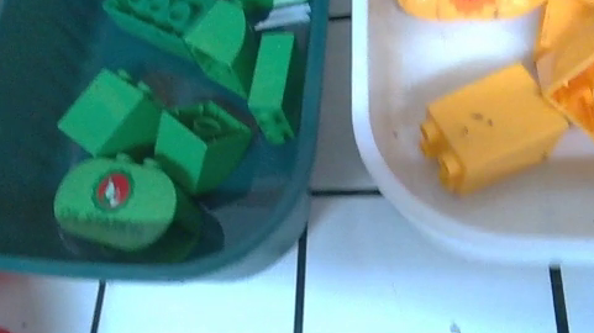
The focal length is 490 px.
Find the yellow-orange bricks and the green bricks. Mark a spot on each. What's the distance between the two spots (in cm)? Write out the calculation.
Yellow-orange bricks: pixel (494, 135), depth ≈ 17.8 cm
Green bricks: pixel (185, 122), depth ≈ 23.3 cm
Gap in the image plane ≈ 12.1 cm
Depth gap = 23.3 - 17.8 = 5.5 cm
Distance = sqrt(gap in the image plane^2 + depth gap^2) = sqrt(12.1^2 + 5.5^2) = 13.3 cm
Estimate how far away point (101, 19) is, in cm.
29.7
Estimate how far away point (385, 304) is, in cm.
20.0
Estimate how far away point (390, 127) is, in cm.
21.9
